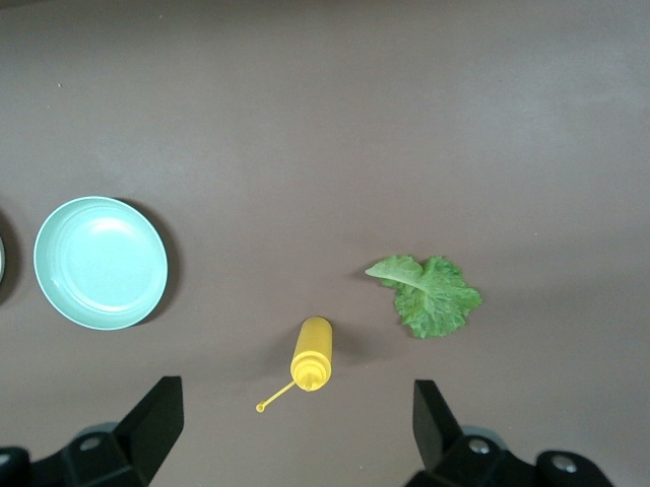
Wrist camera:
1. Going by the image alone, is the yellow squeeze bottle on the right or the left of the green lettuce leaf?
left
2. Would going 500 millimetres forward take the gripper's fingertips beyond the yellow squeeze bottle?
yes
3. After the gripper moves 200 millimetres in its pointing direction, are the fingertips beyond the point level with the green lettuce leaf?
no
